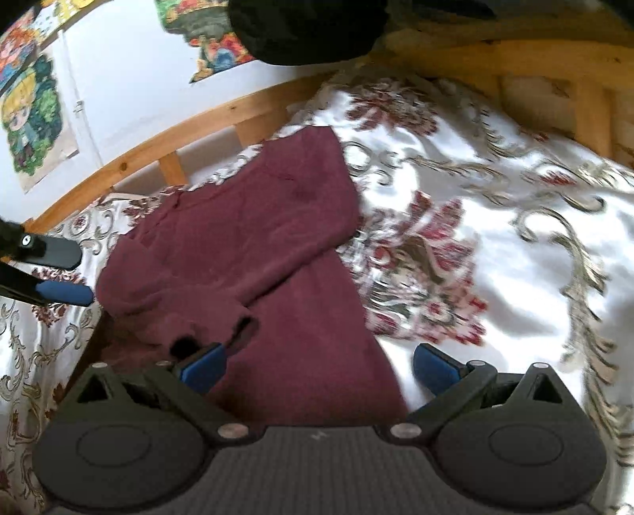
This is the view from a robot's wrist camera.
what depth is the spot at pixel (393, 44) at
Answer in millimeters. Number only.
490
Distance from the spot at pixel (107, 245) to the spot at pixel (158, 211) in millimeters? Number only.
145
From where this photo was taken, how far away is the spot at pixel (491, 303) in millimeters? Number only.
167
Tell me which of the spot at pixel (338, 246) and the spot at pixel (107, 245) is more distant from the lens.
spot at pixel (107, 245)
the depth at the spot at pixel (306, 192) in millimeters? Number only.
365
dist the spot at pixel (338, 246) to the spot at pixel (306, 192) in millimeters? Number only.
108
